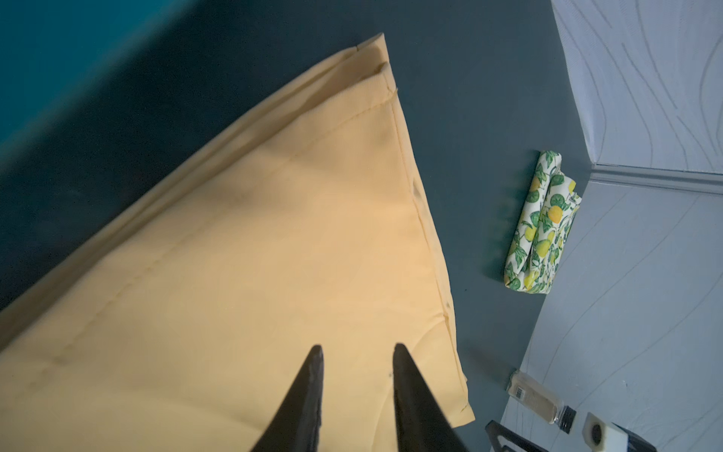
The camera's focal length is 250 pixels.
how far the lemon-print skirt at pixel [541, 227] from gripper fingers
Answer:
35.4 centimeters.
